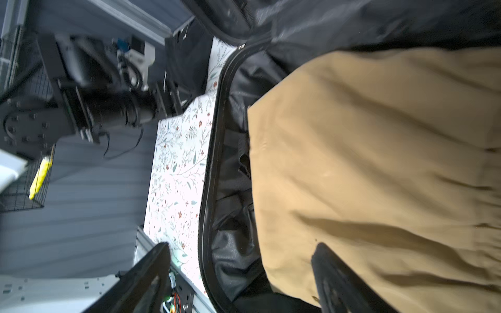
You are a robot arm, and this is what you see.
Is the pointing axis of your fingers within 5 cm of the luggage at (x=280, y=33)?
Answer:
no
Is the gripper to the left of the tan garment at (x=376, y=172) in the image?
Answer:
yes
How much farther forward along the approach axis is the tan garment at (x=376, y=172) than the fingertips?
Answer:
about 7.3 cm
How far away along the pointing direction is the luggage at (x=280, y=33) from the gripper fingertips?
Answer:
about 16.7 cm
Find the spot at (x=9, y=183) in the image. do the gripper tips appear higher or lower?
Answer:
lower
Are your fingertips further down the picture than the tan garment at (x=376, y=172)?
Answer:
yes
